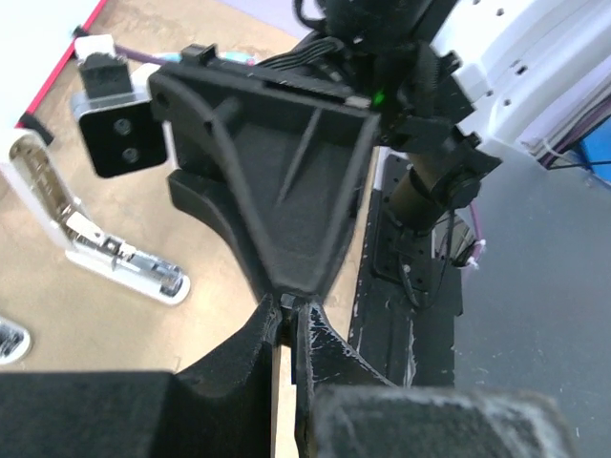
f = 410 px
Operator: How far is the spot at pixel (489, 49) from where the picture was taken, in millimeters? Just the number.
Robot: 263
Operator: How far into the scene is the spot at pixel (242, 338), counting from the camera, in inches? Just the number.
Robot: 3.9
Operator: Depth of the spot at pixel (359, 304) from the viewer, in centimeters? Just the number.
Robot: 41.3
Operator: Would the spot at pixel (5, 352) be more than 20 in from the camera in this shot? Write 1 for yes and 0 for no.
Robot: 0
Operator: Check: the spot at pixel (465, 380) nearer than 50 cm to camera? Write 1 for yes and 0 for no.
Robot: 1
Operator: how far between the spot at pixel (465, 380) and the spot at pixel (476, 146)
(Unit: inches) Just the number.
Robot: 8.9
